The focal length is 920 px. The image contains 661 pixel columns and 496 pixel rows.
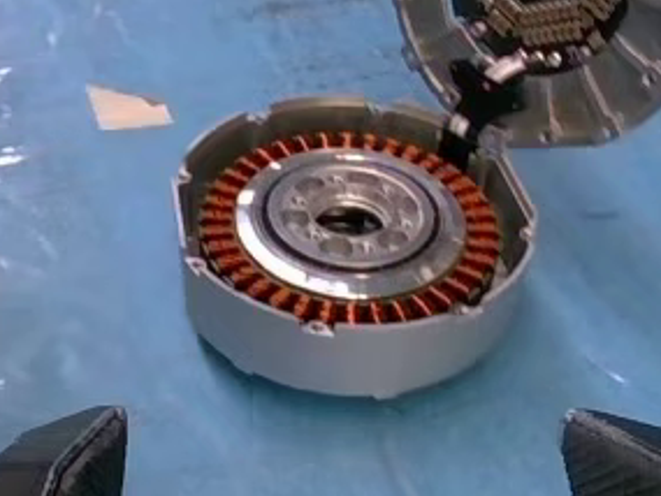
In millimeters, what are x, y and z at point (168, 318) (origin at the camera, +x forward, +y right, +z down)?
(245, -44, 19)

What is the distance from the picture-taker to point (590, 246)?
11.30 inches

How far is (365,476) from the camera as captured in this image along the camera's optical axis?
214 millimetres

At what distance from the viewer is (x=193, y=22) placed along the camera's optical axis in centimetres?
35.9

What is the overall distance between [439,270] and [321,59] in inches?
5.70

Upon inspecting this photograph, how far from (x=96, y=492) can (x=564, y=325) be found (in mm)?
197

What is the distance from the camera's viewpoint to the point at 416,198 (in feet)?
0.809

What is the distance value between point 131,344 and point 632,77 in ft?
0.465

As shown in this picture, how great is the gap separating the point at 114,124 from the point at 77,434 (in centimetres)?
23.5

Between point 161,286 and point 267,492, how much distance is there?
7.3 cm

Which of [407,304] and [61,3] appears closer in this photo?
[407,304]

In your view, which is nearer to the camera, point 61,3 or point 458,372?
point 458,372

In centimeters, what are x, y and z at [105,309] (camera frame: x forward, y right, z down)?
(24.4, -6.1, 1.7)

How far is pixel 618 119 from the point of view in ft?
0.791

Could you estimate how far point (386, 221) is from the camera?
241 mm

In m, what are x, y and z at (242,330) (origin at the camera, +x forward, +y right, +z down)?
(0.219, -0.021, 0.020)

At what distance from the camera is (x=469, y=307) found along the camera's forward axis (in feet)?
0.738

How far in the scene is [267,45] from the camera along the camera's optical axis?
35.3 cm

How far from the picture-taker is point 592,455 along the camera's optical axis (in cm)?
9.8

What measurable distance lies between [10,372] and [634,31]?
174mm
